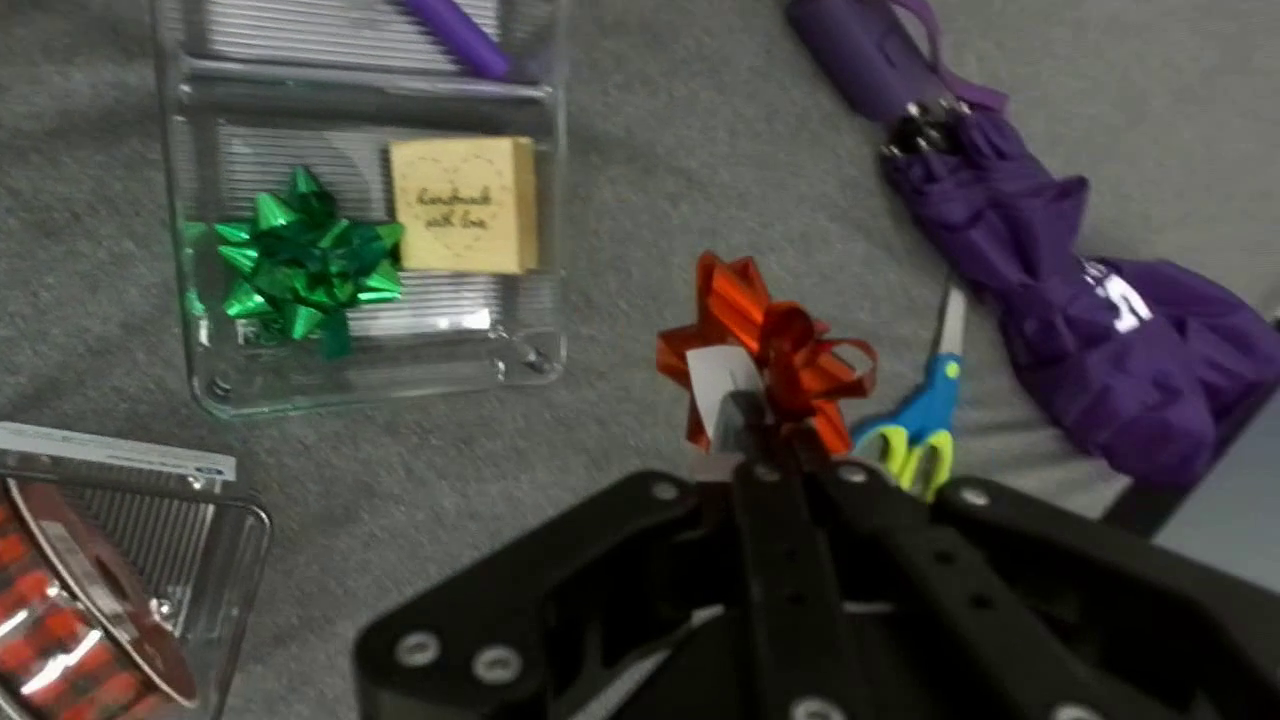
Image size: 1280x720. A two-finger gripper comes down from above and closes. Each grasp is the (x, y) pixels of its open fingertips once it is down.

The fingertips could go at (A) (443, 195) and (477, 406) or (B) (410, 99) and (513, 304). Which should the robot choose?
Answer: B

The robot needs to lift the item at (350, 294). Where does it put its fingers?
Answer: [[376, 106], [413, 329]]

